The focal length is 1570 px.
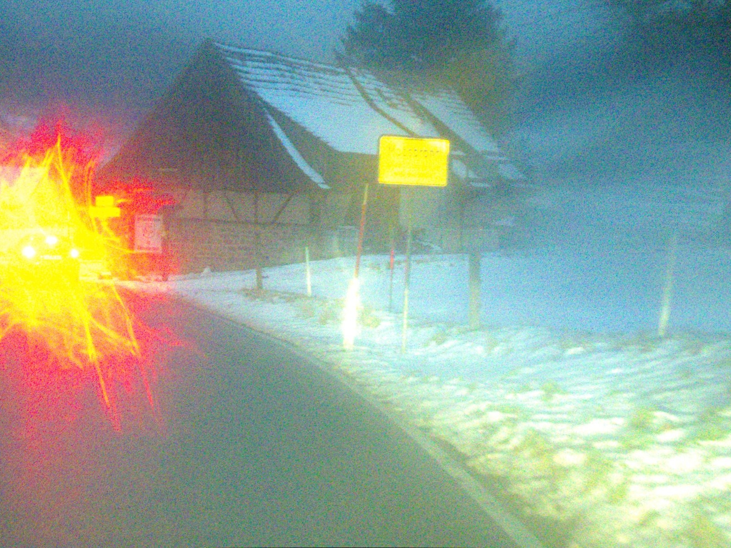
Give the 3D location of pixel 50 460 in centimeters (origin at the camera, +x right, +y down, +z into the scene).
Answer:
(-227, 133, 1120)

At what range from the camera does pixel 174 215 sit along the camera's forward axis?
163 ft

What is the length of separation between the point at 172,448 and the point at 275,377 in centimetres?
595

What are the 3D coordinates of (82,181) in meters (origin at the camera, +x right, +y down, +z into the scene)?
(-9.68, -3.13, 53.26)

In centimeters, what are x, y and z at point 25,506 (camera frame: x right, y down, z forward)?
(-197, 134, 906)

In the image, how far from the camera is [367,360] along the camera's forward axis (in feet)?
67.8

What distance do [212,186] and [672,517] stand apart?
49635mm

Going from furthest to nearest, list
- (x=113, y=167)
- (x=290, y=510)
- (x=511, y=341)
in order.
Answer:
(x=113, y=167), (x=511, y=341), (x=290, y=510)

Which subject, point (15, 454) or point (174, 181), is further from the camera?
point (174, 181)

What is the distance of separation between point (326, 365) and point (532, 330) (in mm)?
2743

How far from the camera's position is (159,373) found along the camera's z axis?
18.0 meters

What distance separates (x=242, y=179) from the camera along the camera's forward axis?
56601 mm

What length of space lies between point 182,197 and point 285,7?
34021mm

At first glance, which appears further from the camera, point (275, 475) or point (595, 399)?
point (595, 399)

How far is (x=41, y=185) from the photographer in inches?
2085

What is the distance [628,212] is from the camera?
66.2m

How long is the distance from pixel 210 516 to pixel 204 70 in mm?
49162

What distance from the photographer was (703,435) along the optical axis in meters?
9.66

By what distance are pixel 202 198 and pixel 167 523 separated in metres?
48.8

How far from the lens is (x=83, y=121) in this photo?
5298 cm

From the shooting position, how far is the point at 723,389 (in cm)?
1153

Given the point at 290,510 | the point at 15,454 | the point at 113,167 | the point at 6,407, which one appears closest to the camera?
the point at 290,510

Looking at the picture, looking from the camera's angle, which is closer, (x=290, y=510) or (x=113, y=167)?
(x=290, y=510)
